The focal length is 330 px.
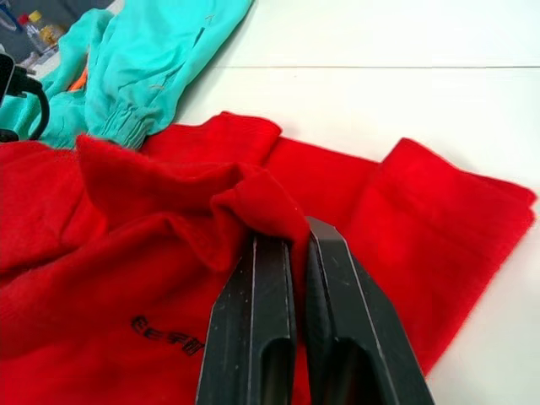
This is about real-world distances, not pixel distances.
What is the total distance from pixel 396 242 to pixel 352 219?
0.019 meters

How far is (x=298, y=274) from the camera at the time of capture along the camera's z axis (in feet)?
0.243

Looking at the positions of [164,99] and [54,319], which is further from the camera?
[164,99]

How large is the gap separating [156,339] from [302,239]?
0.063 meters

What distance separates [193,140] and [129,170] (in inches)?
5.42

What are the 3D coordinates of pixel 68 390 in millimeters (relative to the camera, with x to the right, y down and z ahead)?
(-72, 68, 117)

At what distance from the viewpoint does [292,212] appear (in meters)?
0.076

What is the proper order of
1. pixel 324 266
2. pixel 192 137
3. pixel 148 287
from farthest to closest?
pixel 192 137, pixel 148 287, pixel 324 266

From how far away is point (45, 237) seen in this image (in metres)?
0.119

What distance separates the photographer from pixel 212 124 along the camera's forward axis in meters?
0.221

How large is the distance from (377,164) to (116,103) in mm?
229

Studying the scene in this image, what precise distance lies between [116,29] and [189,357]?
0.399 meters

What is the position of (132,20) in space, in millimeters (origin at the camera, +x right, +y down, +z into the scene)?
(-154, -201, 365)

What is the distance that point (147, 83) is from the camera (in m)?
0.275

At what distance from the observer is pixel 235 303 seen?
61 mm

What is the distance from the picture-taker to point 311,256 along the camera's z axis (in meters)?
0.070

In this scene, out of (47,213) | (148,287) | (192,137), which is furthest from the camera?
(192,137)

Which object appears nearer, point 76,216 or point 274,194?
point 274,194

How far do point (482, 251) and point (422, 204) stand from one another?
24mm

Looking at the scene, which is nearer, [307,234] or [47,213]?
[307,234]

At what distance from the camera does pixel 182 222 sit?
0.289ft

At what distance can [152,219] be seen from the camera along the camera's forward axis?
9.1 centimetres

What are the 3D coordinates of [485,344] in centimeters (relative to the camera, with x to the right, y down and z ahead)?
(6.4, 4.3, 9.6)
